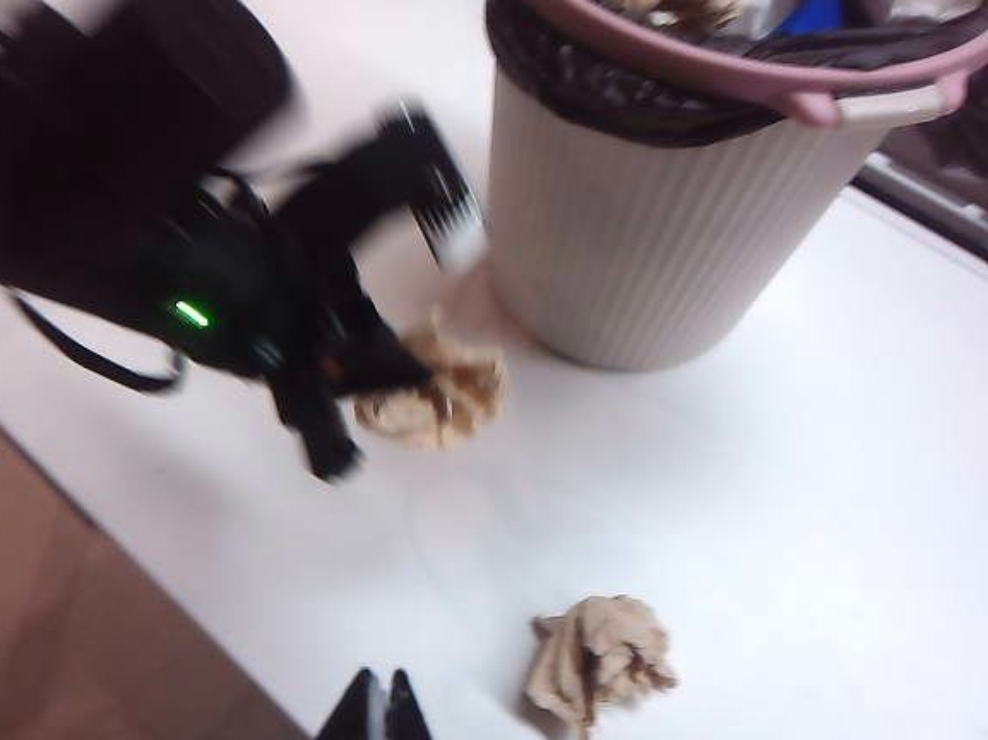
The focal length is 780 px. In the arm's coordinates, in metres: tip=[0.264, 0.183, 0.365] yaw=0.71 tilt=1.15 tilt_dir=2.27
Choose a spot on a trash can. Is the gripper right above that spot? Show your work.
Trash can: pixel (636, 242)
Spot straight below the gripper: below the picture
Gap right in the picture ~ 0.103 m
Gap up in the picture ~ 0.261 m
Picture right, in the arm's axes = (cos(yaw), sin(yaw)) = (cos(0.71), sin(0.71)) = (0.758, 0.652)
Picture up, in the arm's axes = (-sin(yaw), cos(yaw)) = (-0.652, 0.758)
Move = gap right * picture right + gap up * picture up = 0.103 * (0.758, 0.652) + 0.261 * (-0.652, 0.758) = (-0.092, 0.265) m
New position = tip + move = (0.264, 0.183) + (-0.092, 0.265) = (0.172, 0.448) m
Length of the move = sqrt((-0.092)**2 + 0.265**2) = 0.281 m
Lined up (within 0.02 m)? 0.281 >= 0.02, so no
